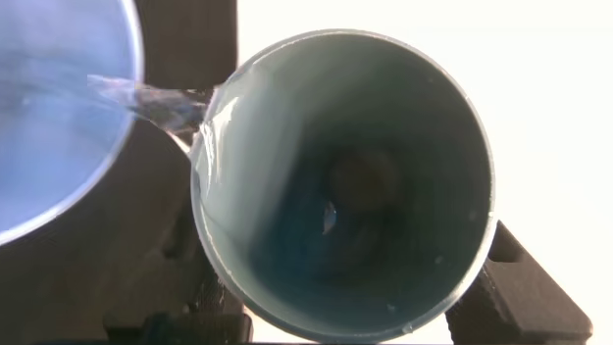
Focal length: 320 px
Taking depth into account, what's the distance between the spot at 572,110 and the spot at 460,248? Somewhere around 30.4 cm.
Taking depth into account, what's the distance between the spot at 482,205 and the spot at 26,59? Somewhere around 19.5 cm.
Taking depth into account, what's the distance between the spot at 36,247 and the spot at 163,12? Somewhere around 16.6 cm.
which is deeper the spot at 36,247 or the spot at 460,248 It's the spot at 36,247.
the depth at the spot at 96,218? Estimated at 18.8 cm.
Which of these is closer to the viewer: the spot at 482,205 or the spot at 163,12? The spot at 482,205 is closer to the camera.
